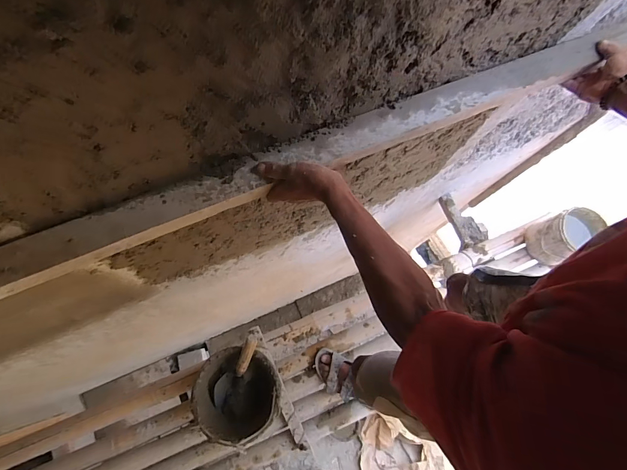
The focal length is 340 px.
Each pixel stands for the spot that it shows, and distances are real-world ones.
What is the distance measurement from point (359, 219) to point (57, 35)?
35.8cm

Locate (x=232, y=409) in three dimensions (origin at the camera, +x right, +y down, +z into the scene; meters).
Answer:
(-0.245, 0.525, 1.036)

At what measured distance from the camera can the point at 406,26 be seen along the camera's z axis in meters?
0.42

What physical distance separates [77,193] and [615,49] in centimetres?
92.0

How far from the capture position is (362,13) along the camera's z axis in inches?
14.88

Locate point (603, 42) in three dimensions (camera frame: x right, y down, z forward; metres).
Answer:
(0.542, -0.361, 0.643)

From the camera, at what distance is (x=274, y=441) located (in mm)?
1116

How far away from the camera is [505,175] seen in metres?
1.73

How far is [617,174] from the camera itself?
78.97 inches

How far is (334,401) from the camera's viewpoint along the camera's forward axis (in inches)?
46.27

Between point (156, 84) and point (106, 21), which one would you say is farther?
point (156, 84)

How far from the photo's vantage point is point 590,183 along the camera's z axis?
2092 millimetres

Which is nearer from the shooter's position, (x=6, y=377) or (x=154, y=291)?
(x=154, y=291)

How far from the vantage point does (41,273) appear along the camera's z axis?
46.6 centimetres

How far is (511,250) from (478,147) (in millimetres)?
518

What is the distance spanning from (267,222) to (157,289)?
0.40 m

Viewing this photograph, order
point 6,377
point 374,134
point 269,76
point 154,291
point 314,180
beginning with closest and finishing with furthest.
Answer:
point 269,76 < point 314,180 < point 374,134 < point 154,291 < point 6,377

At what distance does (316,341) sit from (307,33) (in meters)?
1.02

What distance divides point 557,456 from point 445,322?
164 millimetres

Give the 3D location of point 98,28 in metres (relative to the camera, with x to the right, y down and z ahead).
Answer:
(-0.167, -0.161, 0.267)

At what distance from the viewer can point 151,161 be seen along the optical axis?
17.21 inches

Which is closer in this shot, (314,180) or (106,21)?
(106,21)

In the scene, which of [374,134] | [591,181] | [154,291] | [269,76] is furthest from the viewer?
[591,181]
